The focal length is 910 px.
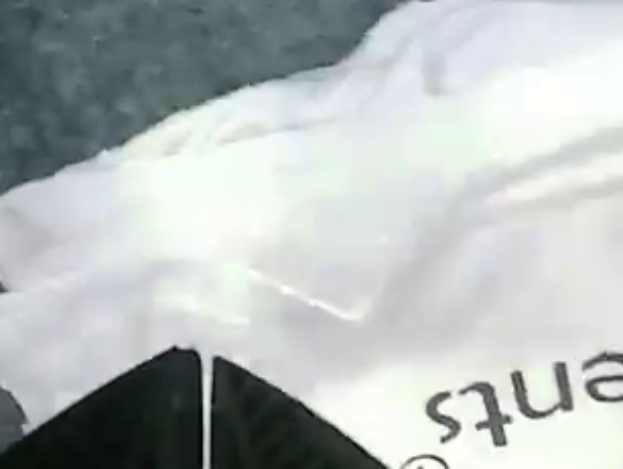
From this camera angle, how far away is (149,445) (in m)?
0.113

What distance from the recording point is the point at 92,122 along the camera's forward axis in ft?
0.585

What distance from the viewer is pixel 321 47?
0.577 ft

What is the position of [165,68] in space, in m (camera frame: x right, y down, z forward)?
(-0.028, -0.032, 0.176)

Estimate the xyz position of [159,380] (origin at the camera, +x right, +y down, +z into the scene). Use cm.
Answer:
(-2.1, 2.0, 12.7)

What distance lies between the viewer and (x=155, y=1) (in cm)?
17.0

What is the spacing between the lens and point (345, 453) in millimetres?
114

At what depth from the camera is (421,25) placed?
172 mm

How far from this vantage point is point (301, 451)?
11.4cm

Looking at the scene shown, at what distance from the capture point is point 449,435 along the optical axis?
19.5cm

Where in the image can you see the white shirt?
[516, 250]
